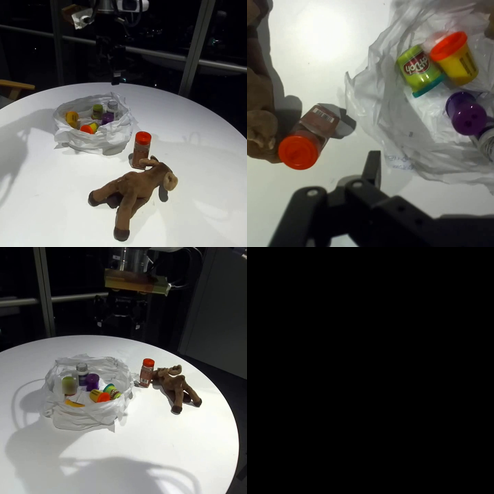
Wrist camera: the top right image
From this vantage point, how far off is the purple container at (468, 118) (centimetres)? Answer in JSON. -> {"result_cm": 31.3}
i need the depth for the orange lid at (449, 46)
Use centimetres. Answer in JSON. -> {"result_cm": 30.4}
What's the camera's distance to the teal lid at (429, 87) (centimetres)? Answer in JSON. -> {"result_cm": 31.3}
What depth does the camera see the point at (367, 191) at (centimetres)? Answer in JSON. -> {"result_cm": 11.1}
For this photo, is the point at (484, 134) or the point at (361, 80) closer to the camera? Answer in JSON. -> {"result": "point at (361, 80)"}
